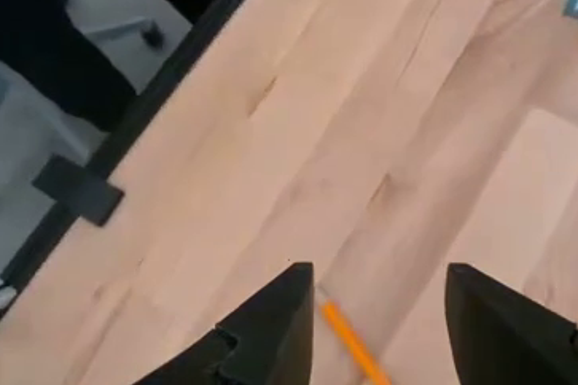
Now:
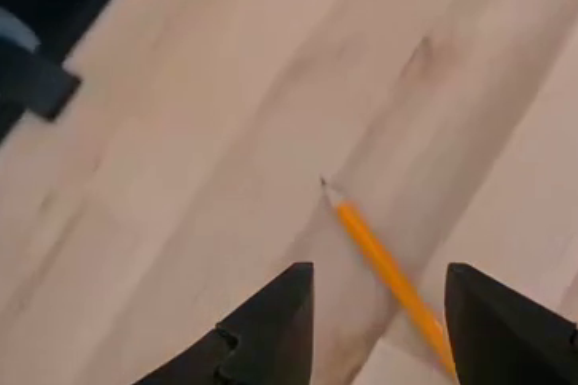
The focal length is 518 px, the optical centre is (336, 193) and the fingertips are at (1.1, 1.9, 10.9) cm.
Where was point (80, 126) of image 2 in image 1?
[124, 232]
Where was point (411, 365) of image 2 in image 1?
out of view
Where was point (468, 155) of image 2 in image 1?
[416, 267]
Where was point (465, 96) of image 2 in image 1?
[415, 221]
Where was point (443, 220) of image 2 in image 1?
[397, 315]
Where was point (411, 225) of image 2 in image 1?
[375, 318]
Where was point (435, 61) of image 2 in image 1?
[393, 194]
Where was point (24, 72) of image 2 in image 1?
[77, 184]
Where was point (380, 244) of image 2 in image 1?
[353, 332]
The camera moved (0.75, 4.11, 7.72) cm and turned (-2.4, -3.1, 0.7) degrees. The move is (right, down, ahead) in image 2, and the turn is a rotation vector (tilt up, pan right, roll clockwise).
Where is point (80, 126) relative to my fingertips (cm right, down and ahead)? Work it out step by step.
Match in image 1: (124, 232)
Lens distortion: small
With the camera's turn undone = (124, 232) rotated by (2.4, 3.1, -0.7) degrees = (157, 212)
Disparity in y = 212 - 126 = 86 px
Pixels from centre = 212 - 193 = 19 px
Depth = (focal length * move down - pixels from centre * move ahead) / disparity = (518 * 4.11 - 19 * 7.72) / 86 = (2128.98 - 146.68) / 86 = 1982.3 / 86 = 23.1 cm
Right of the camera = (x - centre x) * depth / focal length = (80 - 336) * 23.1 / 518 = -11.4 cm
Down from the camera = (y - centre y) * depth / focal length = (126 - 193) * 23.1 / 518 = -3.0 cm
Offset = (right, down, depth) - fingertips = (-11.4, -3.0, 23.1) - (1.1, 1.9, 10.9) = (-12.5, -4.9, 12.2) cm
Is that point where the fingertips would close? no
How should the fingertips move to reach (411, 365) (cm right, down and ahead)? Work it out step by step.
Match in image 1: out of view, so can't triangulate
Estimated depth: about 17.3 cm
Right of the camera = (x - centre x) * depth / focal length = (411 - 336) * 17.3 / 518 = 2.5 cm
Down from the camera = (y - centre y) * depth / focal length = (365 - 193) * 17.3 / 518 = 5.7 cm
Offset = (right, down, depth) - fingertips = (2.5, 5.7, 17.3) - (1.1, 1.9, 10.9) = (1.4, 3.8, 6.4) cm
Is that point where the fingertips would close? no
